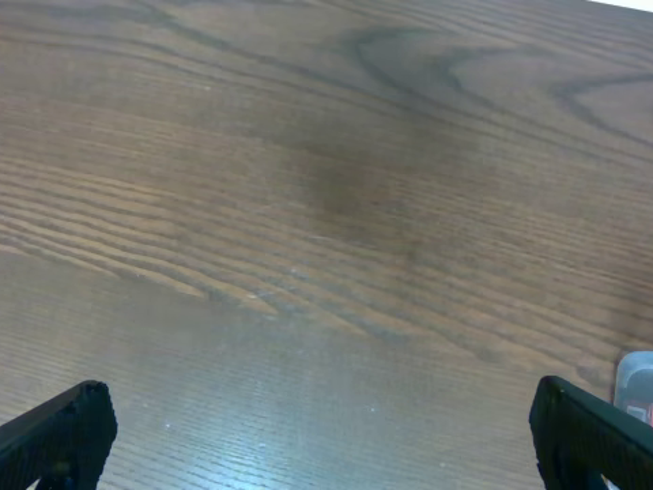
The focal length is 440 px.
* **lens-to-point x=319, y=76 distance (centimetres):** 40.0
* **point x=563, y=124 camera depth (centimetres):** 39.6
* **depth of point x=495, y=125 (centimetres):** 39.4
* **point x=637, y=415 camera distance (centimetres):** 33.1
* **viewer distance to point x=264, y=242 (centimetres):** 36.7
